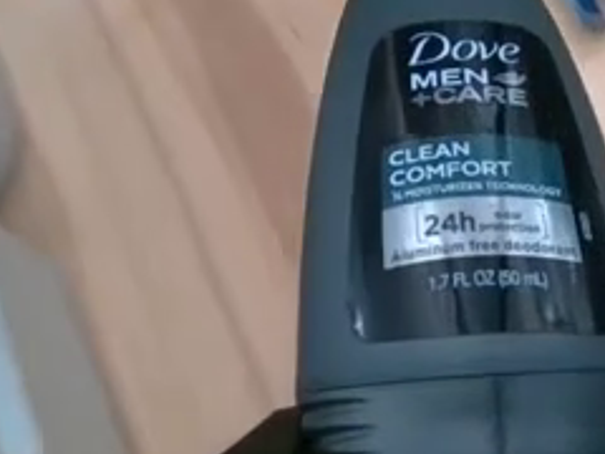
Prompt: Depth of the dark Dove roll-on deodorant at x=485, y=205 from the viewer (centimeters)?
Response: 9.2 cm

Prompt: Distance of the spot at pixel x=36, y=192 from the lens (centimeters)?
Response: 27.4 cm

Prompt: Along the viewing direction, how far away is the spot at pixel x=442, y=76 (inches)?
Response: 4.0 in

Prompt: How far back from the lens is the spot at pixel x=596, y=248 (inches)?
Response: 3.6 in

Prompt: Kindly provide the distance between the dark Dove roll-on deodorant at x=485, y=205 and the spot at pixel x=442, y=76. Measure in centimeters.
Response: 1.8 cm

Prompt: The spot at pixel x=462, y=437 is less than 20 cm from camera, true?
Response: yes

